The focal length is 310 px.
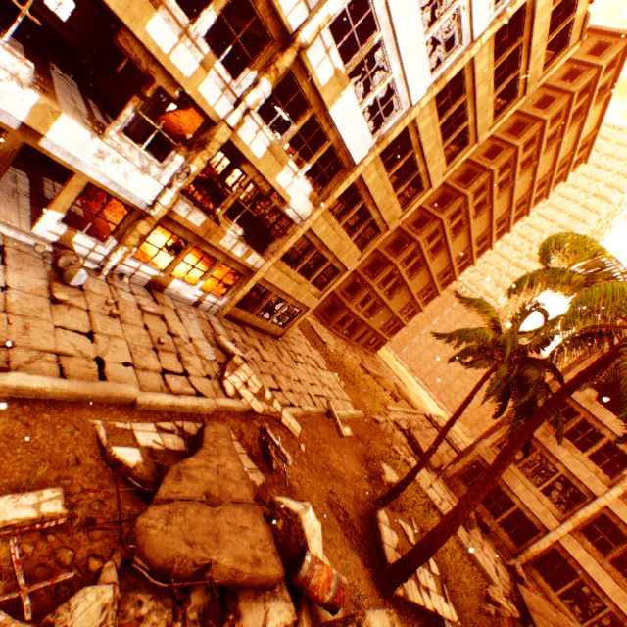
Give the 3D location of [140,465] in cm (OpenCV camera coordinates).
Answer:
(-310, 273, 561)

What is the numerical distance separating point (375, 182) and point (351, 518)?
506 inches

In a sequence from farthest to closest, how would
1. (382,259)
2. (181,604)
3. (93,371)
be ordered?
(382,259) > (93,371) > (181,604)

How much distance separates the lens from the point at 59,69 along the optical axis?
420 inches

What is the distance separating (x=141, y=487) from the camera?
16.5ft

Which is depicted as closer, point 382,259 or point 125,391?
point 125,391

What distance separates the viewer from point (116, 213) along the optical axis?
13336mm

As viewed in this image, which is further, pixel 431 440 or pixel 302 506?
pixel 431 440

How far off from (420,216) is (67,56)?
28020mm

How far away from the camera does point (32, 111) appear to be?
671cm

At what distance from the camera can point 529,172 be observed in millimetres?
33844

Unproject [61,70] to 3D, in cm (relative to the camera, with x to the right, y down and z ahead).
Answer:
(-869, -839, 1080)

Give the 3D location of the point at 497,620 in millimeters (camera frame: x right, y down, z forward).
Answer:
(6688, 11182, 11414)

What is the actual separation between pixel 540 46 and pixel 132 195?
17833mm

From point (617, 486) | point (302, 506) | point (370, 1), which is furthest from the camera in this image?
point (617, 486)

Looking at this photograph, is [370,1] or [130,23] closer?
[130,23]

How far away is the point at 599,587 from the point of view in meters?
15.3

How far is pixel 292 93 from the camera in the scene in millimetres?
12805

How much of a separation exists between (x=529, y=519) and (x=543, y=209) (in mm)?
76579

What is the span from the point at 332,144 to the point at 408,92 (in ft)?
11.5

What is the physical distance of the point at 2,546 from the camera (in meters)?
3.59

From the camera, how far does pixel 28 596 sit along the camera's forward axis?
10.9 feet

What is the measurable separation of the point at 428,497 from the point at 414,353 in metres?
54.4
